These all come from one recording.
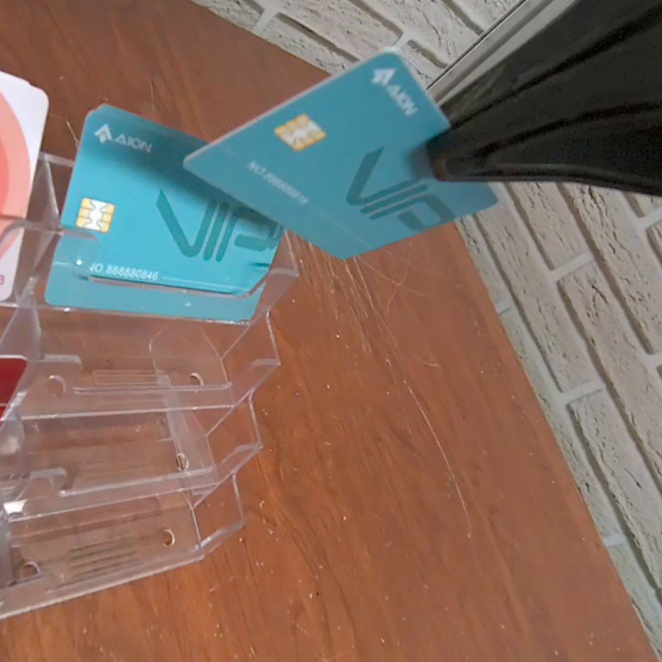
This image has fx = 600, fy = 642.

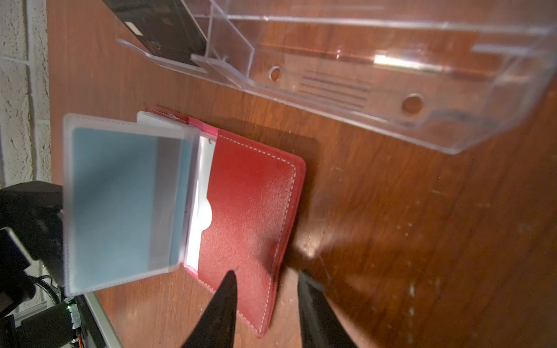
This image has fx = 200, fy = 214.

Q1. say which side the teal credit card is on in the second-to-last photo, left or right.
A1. left

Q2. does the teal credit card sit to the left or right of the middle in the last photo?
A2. left

